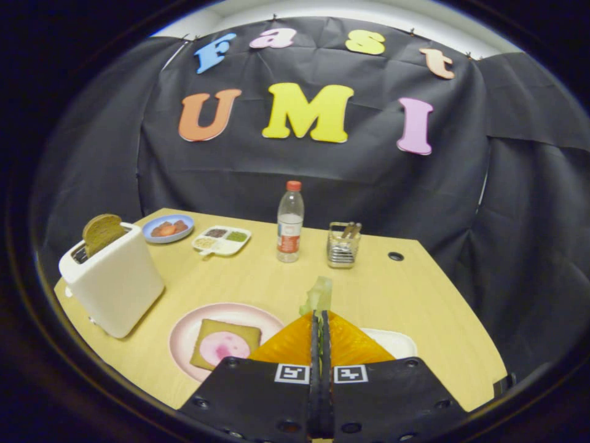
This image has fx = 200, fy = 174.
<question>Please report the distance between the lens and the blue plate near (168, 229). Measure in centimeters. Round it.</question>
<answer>60 cm.</answer>
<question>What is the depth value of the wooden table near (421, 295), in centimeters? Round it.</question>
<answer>38 cm.</answer>
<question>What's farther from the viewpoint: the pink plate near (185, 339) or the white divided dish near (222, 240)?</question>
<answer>The white divided dish.</answer>
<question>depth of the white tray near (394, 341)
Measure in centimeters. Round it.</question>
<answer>25 cm.</answer>
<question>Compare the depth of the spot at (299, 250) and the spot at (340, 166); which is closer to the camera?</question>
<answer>The spot at (299, 250).</answer>
